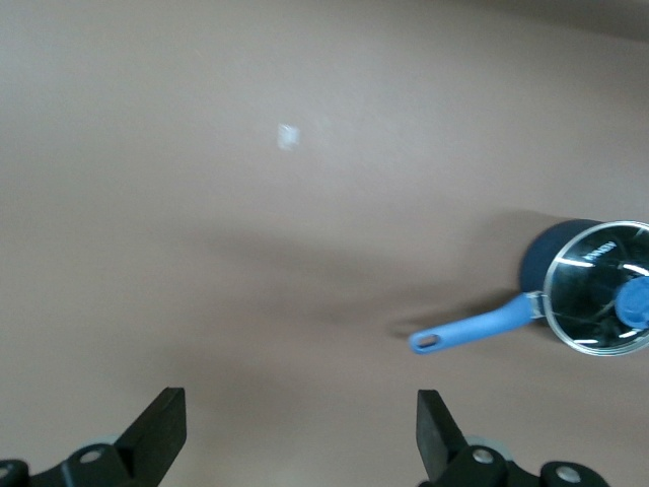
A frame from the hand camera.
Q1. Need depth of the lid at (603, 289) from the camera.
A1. 467mm

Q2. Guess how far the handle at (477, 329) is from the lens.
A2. 470mm

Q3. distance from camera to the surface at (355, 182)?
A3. 537mm

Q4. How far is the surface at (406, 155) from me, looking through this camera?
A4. 529mm

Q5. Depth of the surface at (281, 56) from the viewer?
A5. 511mm

